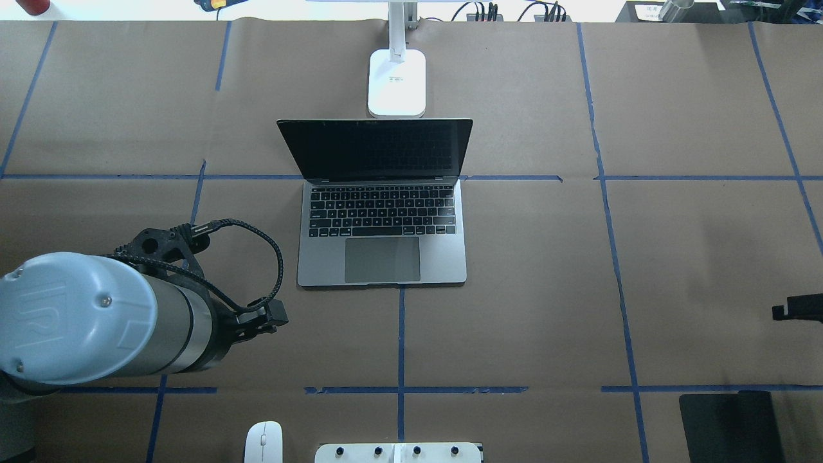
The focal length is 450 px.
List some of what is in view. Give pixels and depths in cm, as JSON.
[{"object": "white computer mouse", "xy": [264, 439], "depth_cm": 70.7}, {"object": "black mouse pad", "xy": [744, 426], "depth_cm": 73.8}, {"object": "yellow black tool", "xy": [209, 6], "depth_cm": 119.1}, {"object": "silver metal cylinder", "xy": [670, 9], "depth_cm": 107.6}, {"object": "black cables and plugs", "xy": [553, 13], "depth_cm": 113.5}, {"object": "white desk lamp", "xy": [397, 74], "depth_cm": 96.0}]
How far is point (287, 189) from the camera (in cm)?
88.7
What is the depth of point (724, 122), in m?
0.945
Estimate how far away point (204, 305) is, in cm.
39.0
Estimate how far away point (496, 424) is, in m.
0.738
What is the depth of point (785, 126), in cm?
94.3
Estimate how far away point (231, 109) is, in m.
0.946
